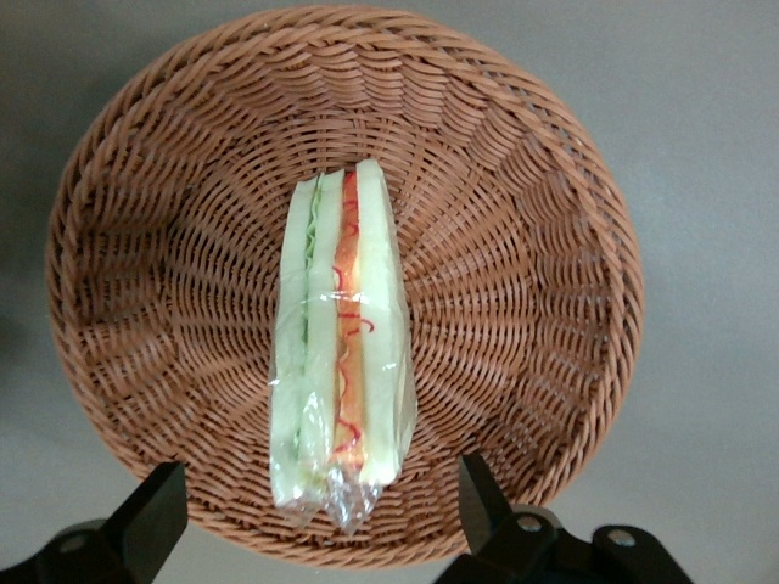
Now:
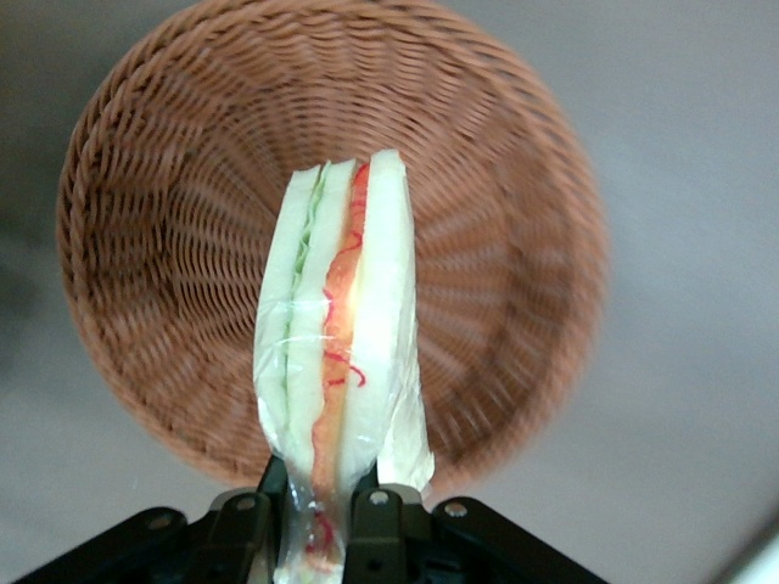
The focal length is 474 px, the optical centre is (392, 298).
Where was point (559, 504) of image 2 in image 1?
hidden
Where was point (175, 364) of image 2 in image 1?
[174, 412]
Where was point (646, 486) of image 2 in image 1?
[677, 531]
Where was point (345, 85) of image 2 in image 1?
[358, 117]
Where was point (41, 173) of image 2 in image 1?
[31, 210]
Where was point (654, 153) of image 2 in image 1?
[685, 185]
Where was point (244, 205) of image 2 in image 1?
[249, 243]
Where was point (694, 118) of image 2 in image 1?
[727, 148]
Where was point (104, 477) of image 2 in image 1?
hidden
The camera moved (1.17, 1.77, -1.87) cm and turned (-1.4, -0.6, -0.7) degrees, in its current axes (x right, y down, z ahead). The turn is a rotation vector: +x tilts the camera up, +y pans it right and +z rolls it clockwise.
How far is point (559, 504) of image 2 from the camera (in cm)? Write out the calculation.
Match in image 1: hidden, so can't triangulate
Depth: about 35.8 cm
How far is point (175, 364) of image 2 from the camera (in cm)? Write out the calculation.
Match in image 1: (174, 412)
Lens distortion: small
Corrected for the turn = (174, 412) rotated by (1.4, 0.6, 0.7) degrees = (180, 397)
Disparity in y = 397 - 364 = 33 px
Pixels from centre = 397 - 298 = 99 px
Depth = (focal length * move down - pixels from centre * move ahead) / disparity = (474 * 1.77 - 99 * (-1.87)) / 33 = (838.98 - (-185.13)) / 33 = 1024.11 / 33 = 31.0 cm
